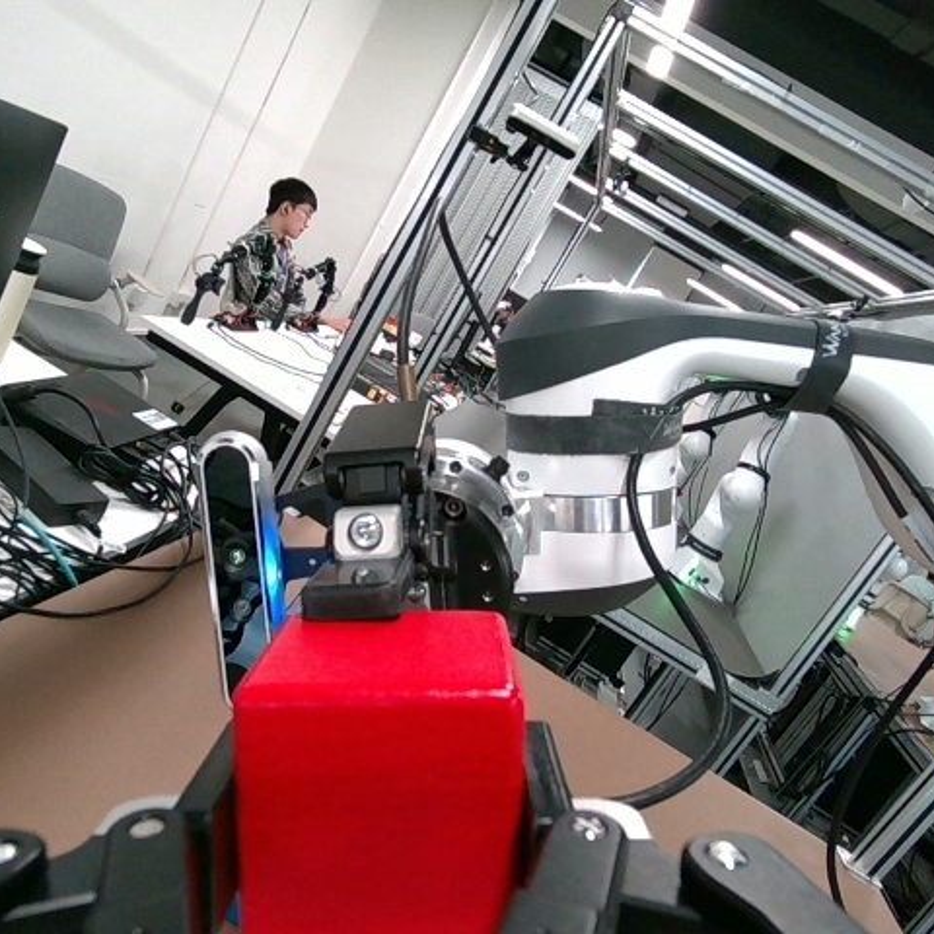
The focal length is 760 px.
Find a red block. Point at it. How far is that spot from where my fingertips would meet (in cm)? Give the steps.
Where the fingertips would meet: at (387, 760), depth ≈ 16.4 cm
Red block: at (378, 730), depth ≈ 12.8 cm
Forward = object depth - fingertip depth = 12.8 - 16.4 = -3.6 cm
Right of the fingertips ≈ 0.1 cm
Down from the fingertips ≈ -1.9 cm
Distance = √(forward² + right² + down²) = √((-3.6)² + 0.1² + (-1.9)²) = 4.1 cm
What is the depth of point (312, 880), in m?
0.128
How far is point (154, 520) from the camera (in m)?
1.063
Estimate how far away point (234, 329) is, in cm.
249.3
